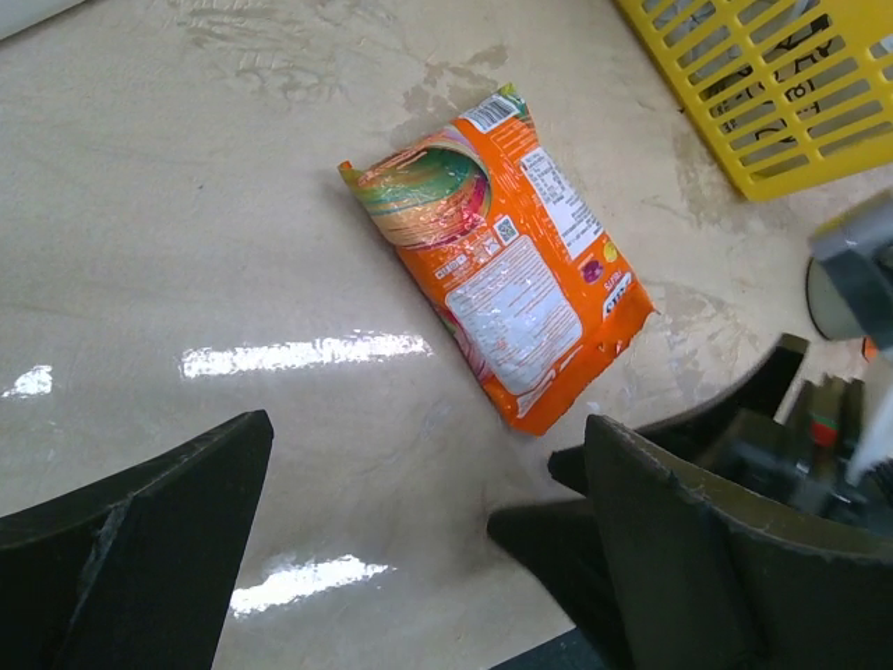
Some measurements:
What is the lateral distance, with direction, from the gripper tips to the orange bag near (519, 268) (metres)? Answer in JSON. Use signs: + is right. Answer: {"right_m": 0.040}
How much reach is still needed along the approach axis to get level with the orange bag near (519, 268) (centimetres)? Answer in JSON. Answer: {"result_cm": 12.2}
